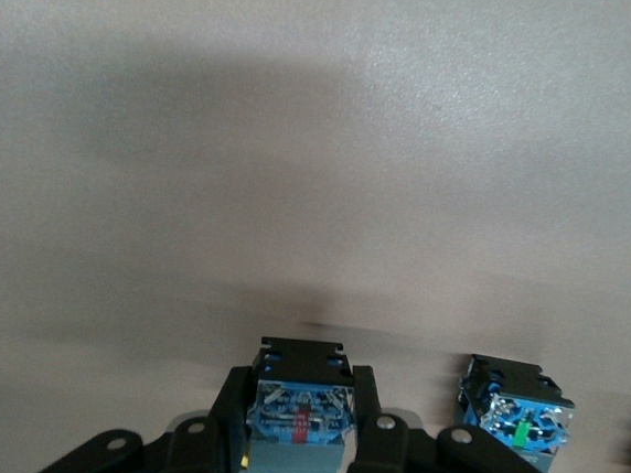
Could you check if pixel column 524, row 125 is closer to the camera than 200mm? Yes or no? yes
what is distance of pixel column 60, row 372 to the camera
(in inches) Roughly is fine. It's 8in away.
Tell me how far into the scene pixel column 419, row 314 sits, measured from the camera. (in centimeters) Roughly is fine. I'd estimate 18cm.
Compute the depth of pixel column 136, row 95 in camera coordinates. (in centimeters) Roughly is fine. Pixel column 136, row 95 sits about 15cm away.
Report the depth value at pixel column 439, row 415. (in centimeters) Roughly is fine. 20cm from the camera.
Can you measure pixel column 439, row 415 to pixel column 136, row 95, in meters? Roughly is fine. Best guess: 0.19m.
